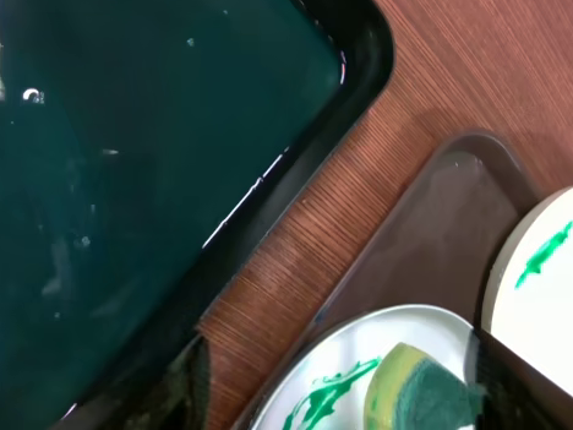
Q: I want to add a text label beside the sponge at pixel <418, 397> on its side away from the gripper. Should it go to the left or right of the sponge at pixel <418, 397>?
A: Right.
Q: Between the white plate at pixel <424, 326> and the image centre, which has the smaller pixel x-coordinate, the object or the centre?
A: The centre.
